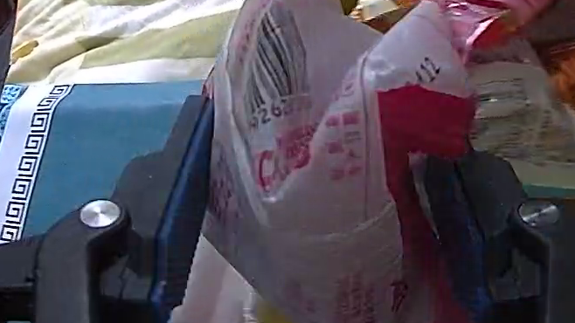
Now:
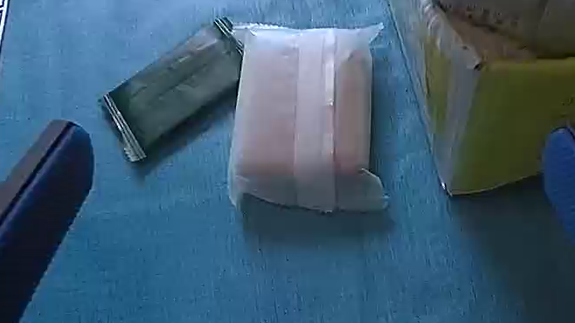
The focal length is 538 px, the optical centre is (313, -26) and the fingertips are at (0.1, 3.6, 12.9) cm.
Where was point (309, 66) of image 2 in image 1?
[233, 276]
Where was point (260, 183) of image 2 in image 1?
out of view
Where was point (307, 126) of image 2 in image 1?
[223, 310]
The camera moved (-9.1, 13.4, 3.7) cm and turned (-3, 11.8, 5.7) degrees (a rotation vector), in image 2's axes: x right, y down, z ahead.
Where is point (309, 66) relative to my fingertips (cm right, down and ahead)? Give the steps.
In image 1: (233, 276)
Lens distortion: too large to triangulate
Depth ≈ 26.4 cm
Right of the camera = (x − centre x) × depth / focal length = (309 − 313) × 26.4 / 538 = -0.2 cm
Down from the camera = (y − centre y) × depth / focal length = (66 − (-26)) × 26.4 / 538 = 4.5 cm
From the fingertips = (right, down, depth) − fingertips = (-0.2, 4.5, 26.4) − (0.1, 3.6, 12.9) = (-0.3, 0.9, 13.5) cm
Between the fingers? no
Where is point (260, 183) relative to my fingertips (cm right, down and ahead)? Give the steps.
In image 1: out of view, so can't triangulate
Depth ≈ 24.0 cm
Right of the camera ≈ -2.5 cm
Down from the camera ≈ 9.9 cm
From the fingertips = (right, down, depth) − fingertips = (-2.5, 9.9, 24.0) − (0.1, 3.6, 12.9) = (-2.6, 6.3, 11.1) cm
Between the fingers? no
